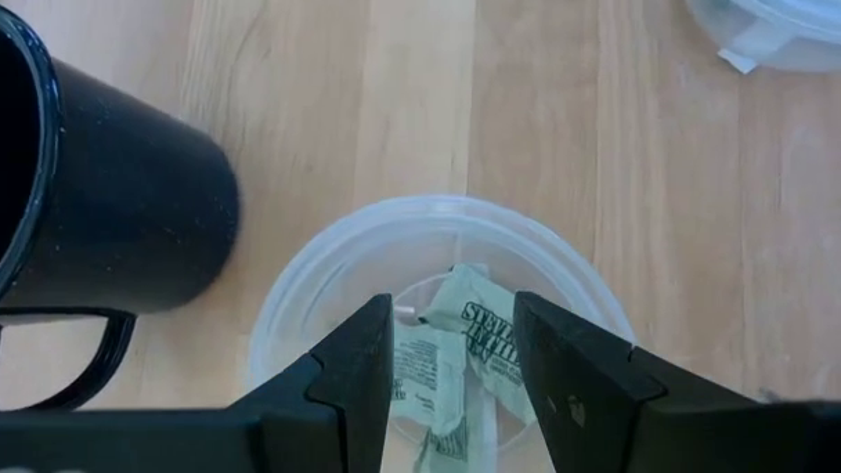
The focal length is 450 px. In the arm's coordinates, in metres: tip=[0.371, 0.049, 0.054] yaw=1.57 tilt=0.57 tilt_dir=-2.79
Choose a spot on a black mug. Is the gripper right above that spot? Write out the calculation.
Black mug: pixel (103, 195)
Spot straight below the gripper: (470, 309)
Error right in the image ≈ -0.100 m
Error up in the image ≈ 0.033 m
Image right, in the arm's axes = (cos(yaw), sin(yaw)) = (cos(1.57), sin(1.57)) = (0.001, 1.000)
Image up, in the arm's axes = (-sin(yaw), cos(yaw)) = (-1.000, 0.001)
Move = error right * image right + error up * image up = -0.100 * (0.001, 1.000) + 0.033 * (-1.000, 0.001) = (-0.033, -0.100) m
New position = tip + move = (0.371, 0.049) + (-0.033, -0.100) = (0.338, -0.051) m
Length of the move = sqrt((-0.033)^2 + (-0.100)^2) = 0.105 m
Lined up (within 0.02 m)? 0.105 >= 0.02, so no
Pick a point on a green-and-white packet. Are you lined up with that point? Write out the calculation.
Green-and-white packet: pixel (428, 349)
Spot straight below the gripper: (470, 309)
Error right in the image ≈ -0.014 m
Error up in the image ≈ -0.014 m
Image right, in the arm's axes = (cos(yaw), sin(yaw)) = (cos(1.57), sin(1.57)) = (0.001, 1.000)
Image up, in the arm's axes = (-sin(yaw), cos(yaw)) = (-1.000, 0.001)
Move = error right * image right + error up * image up = -0.014 * (0.001, 1.000) + (-0.014) * (-1.000, 0.001) = (0.014, -0.014) m
New position = tip + move = (0.371, 0.049) + (0.014, -0.014) = (0.385, 0.035) m
Length of the move = sqrt(0.014^2 + (-0.014)^2) = 0.01980 m
Lined up (within 0.02 m)? 0.01980 < 0.02, so yes
